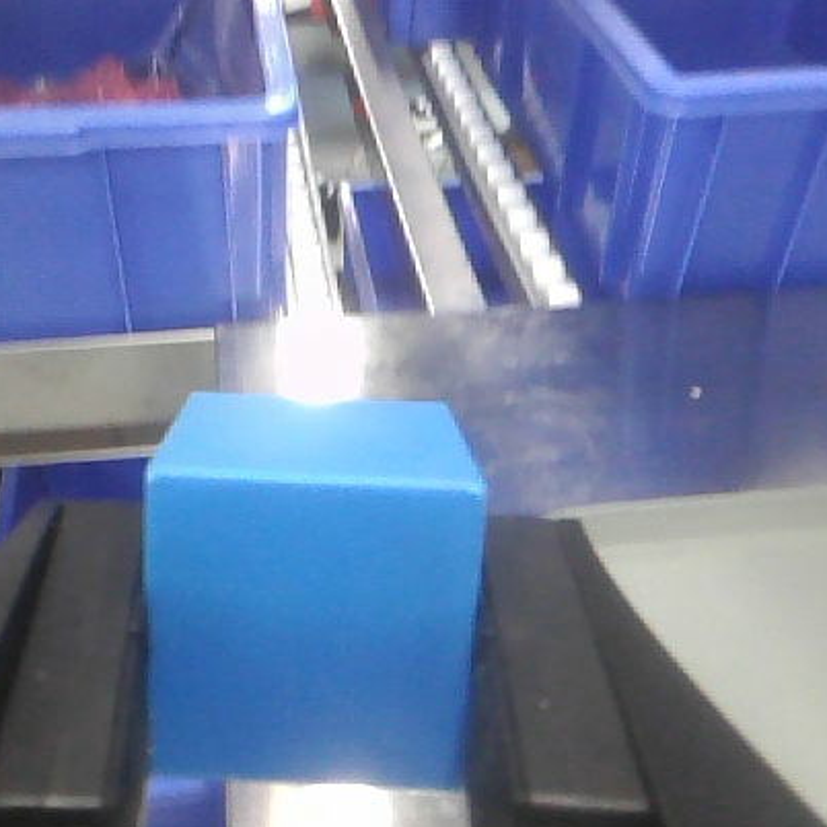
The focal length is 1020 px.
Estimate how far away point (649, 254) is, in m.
0.614
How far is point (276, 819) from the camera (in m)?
0.344
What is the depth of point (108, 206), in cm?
56.3
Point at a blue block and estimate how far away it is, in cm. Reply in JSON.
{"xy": [315, 531], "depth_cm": 10.3}
